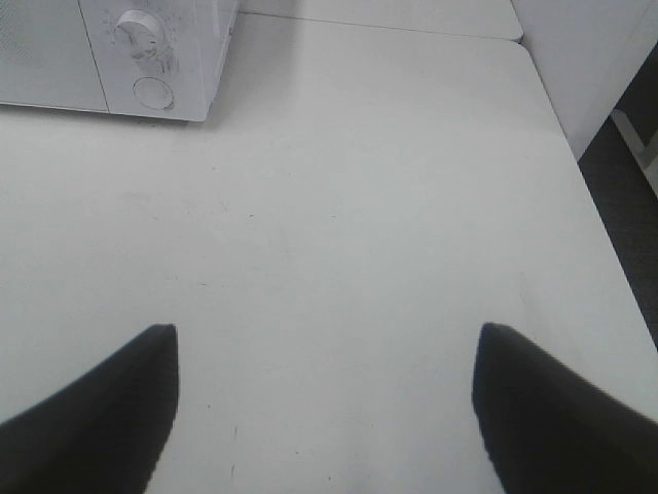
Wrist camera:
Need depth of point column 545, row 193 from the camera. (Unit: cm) 51.8
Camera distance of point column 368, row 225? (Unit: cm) 46.5
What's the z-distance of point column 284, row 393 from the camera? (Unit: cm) 36.0
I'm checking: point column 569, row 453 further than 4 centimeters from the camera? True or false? True
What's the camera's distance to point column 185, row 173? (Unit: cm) 48.4
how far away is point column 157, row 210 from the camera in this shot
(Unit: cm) 45.3
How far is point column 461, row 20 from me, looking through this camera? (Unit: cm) 72.2
